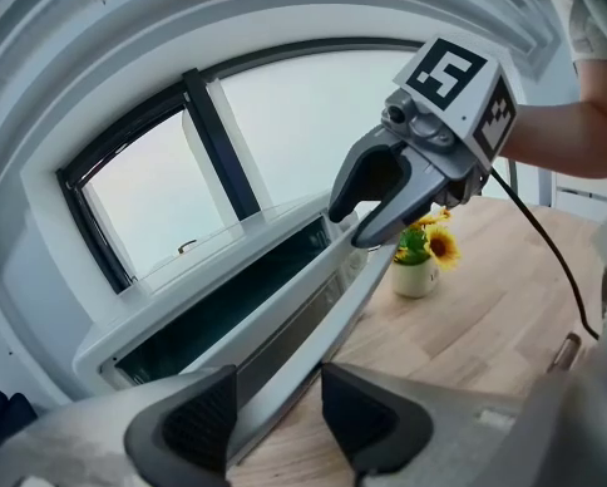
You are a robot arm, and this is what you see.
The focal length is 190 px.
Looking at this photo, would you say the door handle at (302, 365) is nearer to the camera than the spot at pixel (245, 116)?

Yes.

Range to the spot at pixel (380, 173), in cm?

20.4 centimetres.

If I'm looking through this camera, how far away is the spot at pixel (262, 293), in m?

0.260 metres.

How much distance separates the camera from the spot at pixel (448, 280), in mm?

397 millimetres.

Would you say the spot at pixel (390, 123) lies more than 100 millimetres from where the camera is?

Yes.

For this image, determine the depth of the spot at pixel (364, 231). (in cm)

17.5 centimetres.

